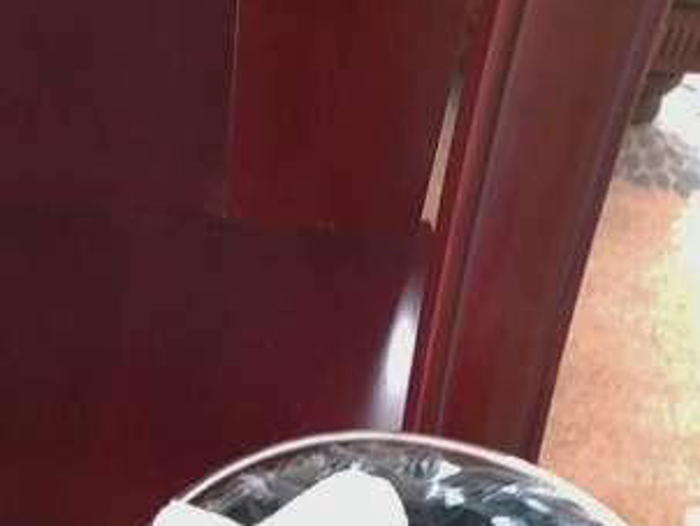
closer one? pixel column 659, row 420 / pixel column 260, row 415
Closer: pixel column 260, row 415
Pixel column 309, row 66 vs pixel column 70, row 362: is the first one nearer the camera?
Nope
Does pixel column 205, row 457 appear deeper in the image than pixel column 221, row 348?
Nope
